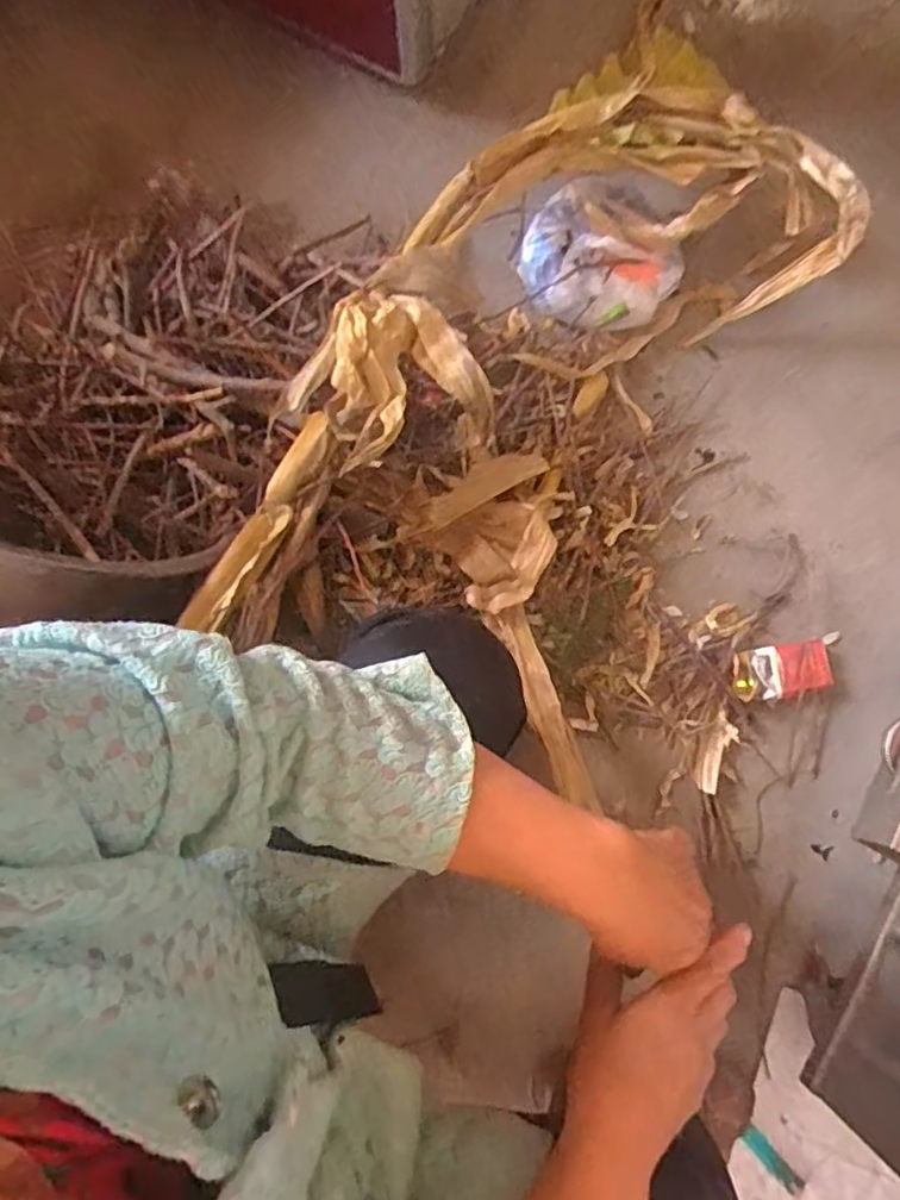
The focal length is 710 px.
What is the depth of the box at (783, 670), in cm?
82.7
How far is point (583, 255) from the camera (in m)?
0.838
